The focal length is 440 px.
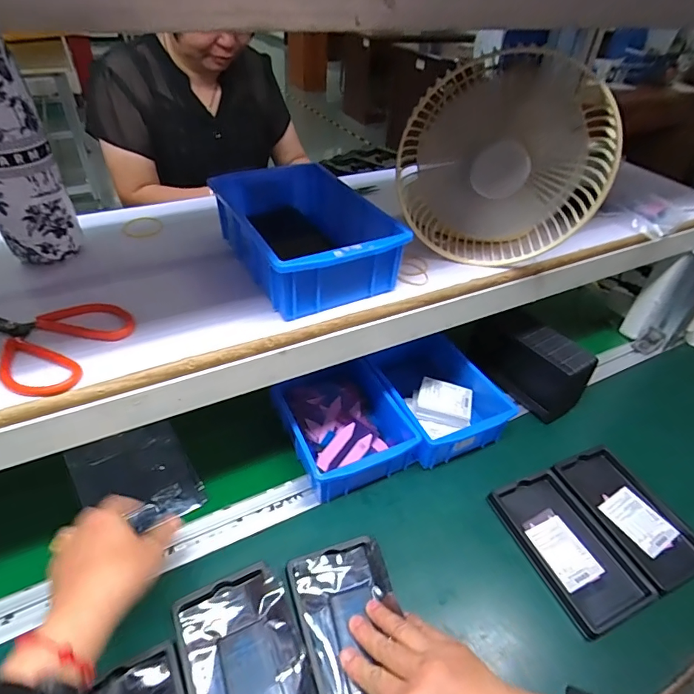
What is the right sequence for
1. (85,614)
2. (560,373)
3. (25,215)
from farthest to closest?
(560,373) → (25,215) → (85,614)

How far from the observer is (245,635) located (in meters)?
0.402

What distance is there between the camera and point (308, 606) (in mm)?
421

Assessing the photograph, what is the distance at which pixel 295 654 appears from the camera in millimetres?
389

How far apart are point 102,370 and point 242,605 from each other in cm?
25.6

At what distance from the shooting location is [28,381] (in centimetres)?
32.4

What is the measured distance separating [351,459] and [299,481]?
6.8 cm

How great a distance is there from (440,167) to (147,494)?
477mm

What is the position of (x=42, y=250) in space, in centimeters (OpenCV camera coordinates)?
(-29.3, -9.3, 42.8)

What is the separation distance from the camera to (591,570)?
1.543ft

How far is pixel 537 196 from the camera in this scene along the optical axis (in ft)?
1.569

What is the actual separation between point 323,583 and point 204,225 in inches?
16.32

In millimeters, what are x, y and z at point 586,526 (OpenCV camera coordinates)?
(272, 205, 505)

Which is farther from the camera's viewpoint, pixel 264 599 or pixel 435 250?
pixel 435 250

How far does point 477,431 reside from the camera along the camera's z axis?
0.525 meters

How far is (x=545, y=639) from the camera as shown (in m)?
0.425

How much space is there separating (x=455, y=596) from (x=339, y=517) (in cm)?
14.3

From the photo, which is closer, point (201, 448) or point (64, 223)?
point (64, 223)

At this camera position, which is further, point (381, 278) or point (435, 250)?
point (435, 250)

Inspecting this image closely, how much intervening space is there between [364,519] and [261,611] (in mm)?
141

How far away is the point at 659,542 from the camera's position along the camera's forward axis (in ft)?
1.636

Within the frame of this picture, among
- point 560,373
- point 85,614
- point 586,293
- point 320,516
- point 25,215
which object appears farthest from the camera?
point 586,293

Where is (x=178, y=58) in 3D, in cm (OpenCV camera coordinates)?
(-33.0, -56.5, 87.0)
